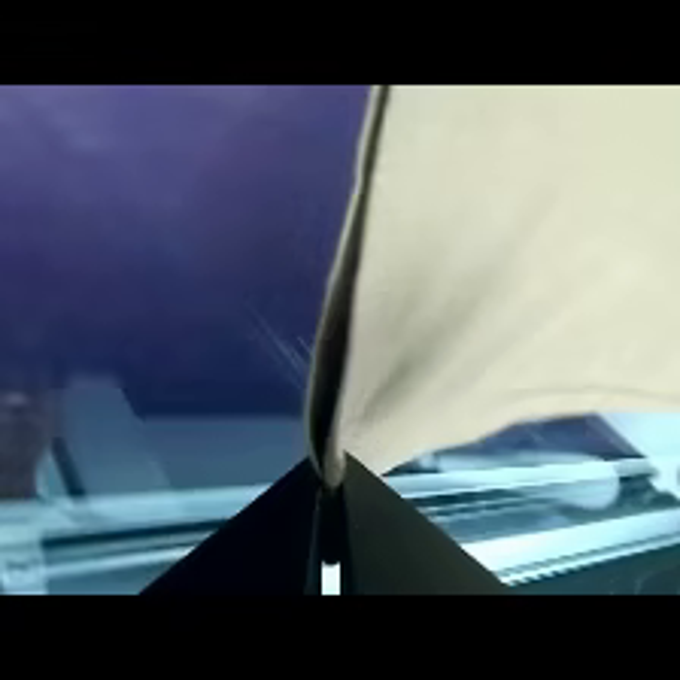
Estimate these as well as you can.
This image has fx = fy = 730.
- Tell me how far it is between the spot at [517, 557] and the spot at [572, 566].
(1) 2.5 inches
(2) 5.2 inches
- 1
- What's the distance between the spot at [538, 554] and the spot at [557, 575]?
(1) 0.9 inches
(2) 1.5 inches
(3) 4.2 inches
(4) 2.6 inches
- 2
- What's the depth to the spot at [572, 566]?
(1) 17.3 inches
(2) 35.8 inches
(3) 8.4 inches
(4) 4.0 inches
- 1
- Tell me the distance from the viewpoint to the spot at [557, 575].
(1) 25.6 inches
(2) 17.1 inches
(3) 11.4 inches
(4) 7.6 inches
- 2
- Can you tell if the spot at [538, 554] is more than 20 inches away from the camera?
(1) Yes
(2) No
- 2
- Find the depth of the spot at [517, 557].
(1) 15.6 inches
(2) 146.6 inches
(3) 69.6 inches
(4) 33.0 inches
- 1
